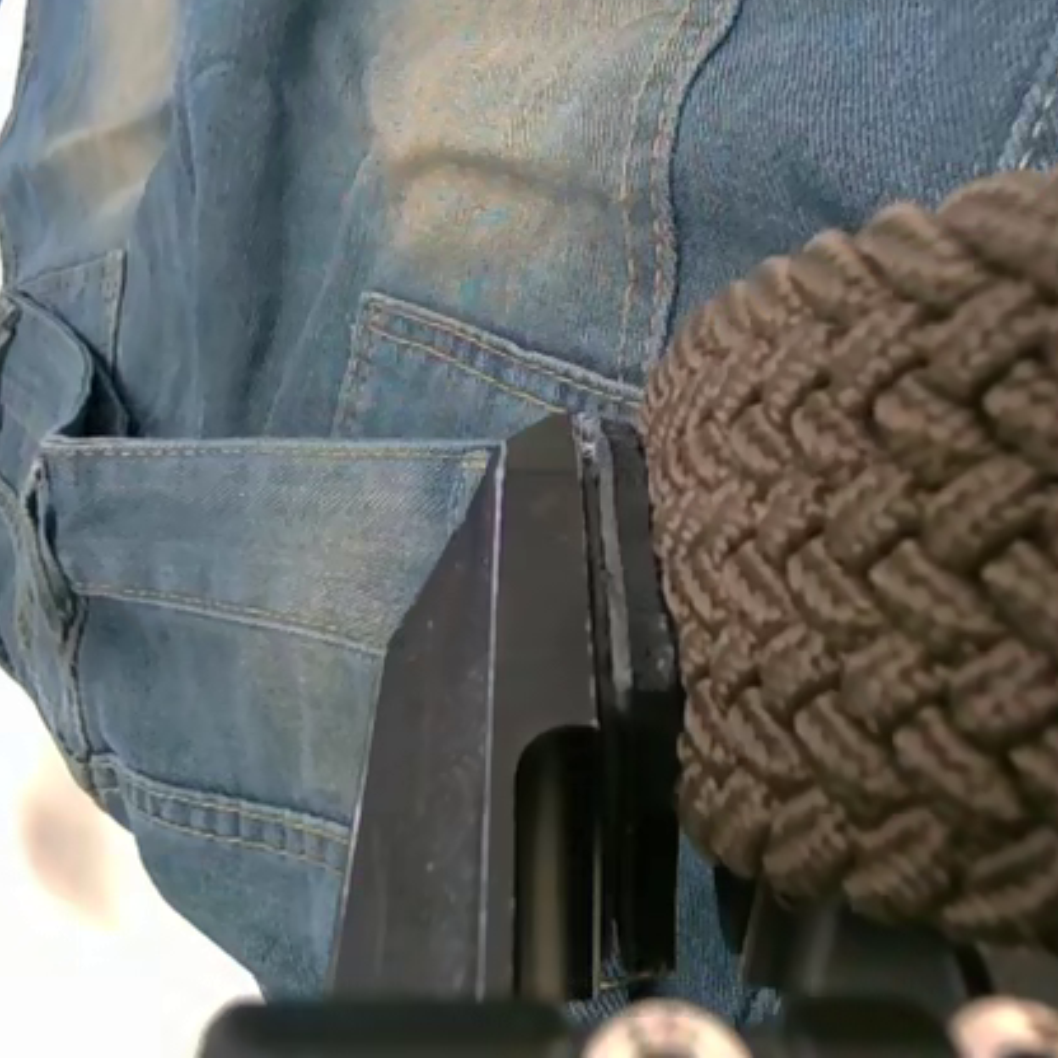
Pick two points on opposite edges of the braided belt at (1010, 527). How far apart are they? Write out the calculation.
Physical size ≈ 4.4 cm
Endpoints: (1010, 174), (1010, 942)
Apparent size = 942 - 174 = 768 px
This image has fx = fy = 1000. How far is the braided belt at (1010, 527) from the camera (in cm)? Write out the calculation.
Distance from the camera = focal length · physical size / apparent size = 1000 · 4.4 / 768 = 5.7 cm
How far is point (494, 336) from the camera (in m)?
0.187
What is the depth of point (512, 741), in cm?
5.9
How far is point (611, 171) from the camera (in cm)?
17.5
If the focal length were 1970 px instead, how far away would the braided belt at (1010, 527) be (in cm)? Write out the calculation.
Distance from the camera = focal length · physical size / apparent size = 1970 · 4.4 / 768 = 11.3 cm
